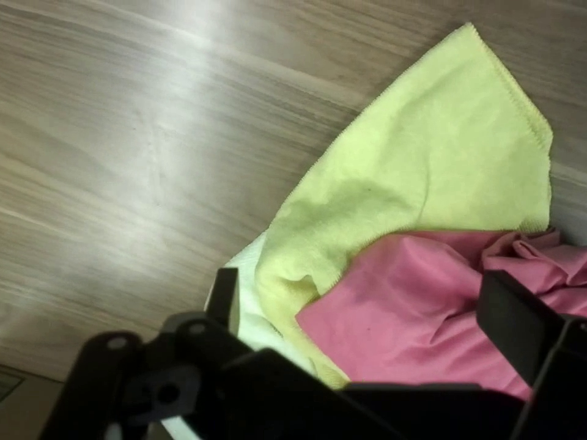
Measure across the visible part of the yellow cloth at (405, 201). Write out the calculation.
Physical size ≈ 24.3 cm
Endpoints: (264, 311), (533, 104)
Size in pixels = √((533 − 264)² + (311 − 104)²) = 339 px
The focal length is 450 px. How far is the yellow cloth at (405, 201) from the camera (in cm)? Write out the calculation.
Distance from the camera = focal length × physical size ÷ size in pixels = 450 × 24.3 ÷ 339 = 32.3 cm
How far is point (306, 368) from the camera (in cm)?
33.7
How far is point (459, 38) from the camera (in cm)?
31.1
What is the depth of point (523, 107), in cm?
31.8
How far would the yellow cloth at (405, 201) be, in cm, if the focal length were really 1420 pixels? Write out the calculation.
Distance from the camera = focal length × physical size ÷ size in pixels = 1420 × 24.3 ÷ 339 = 101.8 cm
